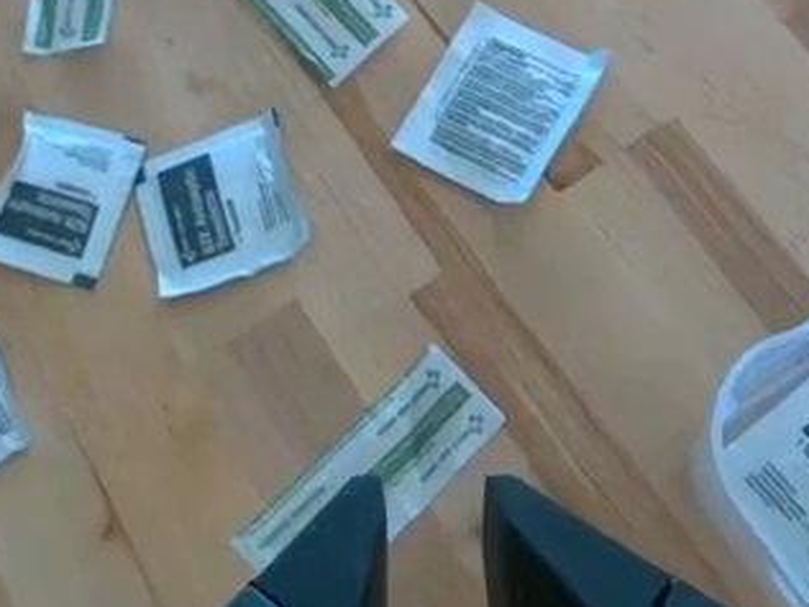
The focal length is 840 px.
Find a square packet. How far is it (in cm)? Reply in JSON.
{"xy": [49, 221], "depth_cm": 29.1}
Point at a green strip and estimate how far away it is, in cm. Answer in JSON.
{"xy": [334, 3], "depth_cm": 28.7}
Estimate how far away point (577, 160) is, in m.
0.26
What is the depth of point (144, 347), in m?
0.28
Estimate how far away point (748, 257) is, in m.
0.25
